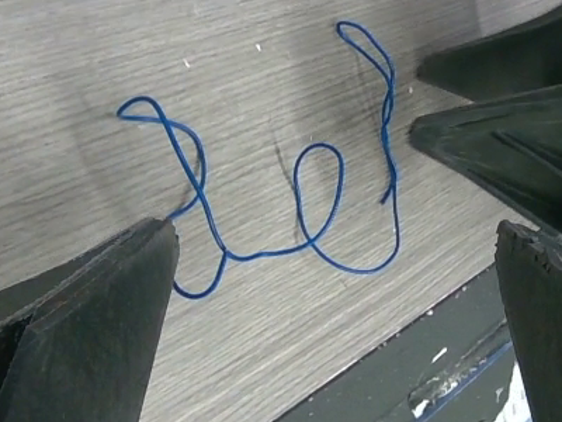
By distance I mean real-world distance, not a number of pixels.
1. Find the distance between pixel column 169, row 336 and pixel column 37, row 411. Reply in plain English.
Close to 15.9 cm.
2. Find the distance between pixel column 311, row 290 and pixel column 204, row 404. Reply in plain English.
Close to 7.1 cm.
3. Find the distance between pixel column 11, row 106 and pixel column 521, row 280. Reply in plain English.
Close to 17.8 cm.
